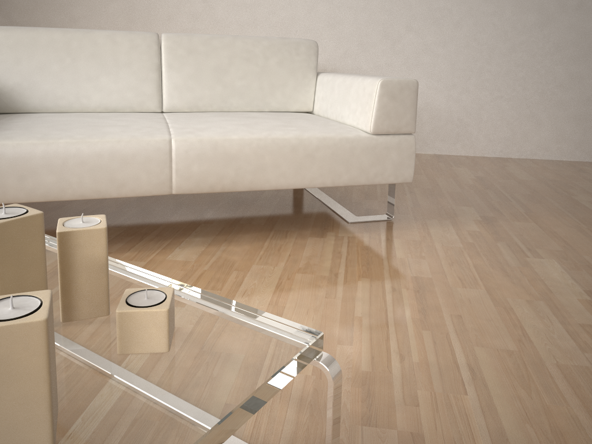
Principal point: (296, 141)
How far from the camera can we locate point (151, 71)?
216 centimetres

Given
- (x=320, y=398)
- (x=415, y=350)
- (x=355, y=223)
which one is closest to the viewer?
(x=320, y=398)

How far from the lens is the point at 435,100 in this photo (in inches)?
140

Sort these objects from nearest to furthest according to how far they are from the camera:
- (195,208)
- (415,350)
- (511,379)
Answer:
1. (511,379)
2. (415,350)
3. (195,208)

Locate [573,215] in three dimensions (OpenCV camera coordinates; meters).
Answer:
(1.20, 0.32, 2.19)

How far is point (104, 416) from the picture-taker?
1.77 feet

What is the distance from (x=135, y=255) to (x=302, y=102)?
106 centimetres

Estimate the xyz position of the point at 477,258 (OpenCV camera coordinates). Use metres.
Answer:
(0.60, 0.39, 1.67)

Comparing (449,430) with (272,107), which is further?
(272,107)

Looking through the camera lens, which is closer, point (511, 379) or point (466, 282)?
point (511, 379)

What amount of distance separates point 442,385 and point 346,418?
0.74 ft

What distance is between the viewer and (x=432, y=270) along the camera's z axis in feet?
5.15

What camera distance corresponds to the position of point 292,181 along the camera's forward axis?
175cm

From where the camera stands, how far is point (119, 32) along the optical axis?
85.3 inches

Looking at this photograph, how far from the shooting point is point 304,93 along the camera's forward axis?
236cm

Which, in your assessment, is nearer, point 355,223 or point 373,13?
point 355,223

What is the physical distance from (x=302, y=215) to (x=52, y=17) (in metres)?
2.86

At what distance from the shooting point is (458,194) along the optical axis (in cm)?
250

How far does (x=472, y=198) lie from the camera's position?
2441 mm

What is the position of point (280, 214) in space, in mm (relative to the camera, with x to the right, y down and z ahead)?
(-63, 305, 2094)

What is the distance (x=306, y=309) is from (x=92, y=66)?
138cm

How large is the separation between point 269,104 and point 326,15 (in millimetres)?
1492

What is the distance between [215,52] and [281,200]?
729mm
